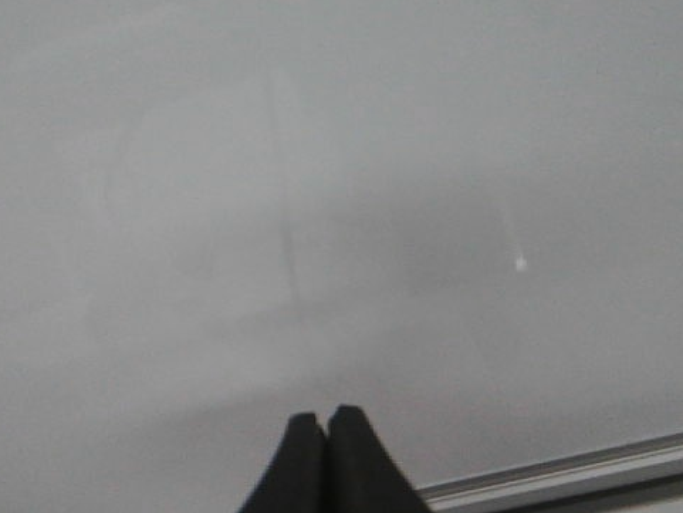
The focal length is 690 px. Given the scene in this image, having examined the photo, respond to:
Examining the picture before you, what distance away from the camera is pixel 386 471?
91 mm

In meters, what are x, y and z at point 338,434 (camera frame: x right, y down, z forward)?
(0.000, 0.026, 0.102)

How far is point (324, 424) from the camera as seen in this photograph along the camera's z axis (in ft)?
0.882

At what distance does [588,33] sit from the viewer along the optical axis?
0.653 feet

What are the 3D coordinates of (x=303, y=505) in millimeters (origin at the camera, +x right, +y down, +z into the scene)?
(-5, 30, 83)

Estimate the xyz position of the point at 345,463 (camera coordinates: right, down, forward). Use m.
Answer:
(0.001, 0.028, 0.093)

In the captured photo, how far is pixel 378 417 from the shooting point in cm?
26.8

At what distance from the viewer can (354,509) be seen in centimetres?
8.2

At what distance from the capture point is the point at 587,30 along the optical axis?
198 mm

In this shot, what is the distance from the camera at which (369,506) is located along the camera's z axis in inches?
3.25

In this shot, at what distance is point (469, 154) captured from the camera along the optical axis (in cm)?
21.5

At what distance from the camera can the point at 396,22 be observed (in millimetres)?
196
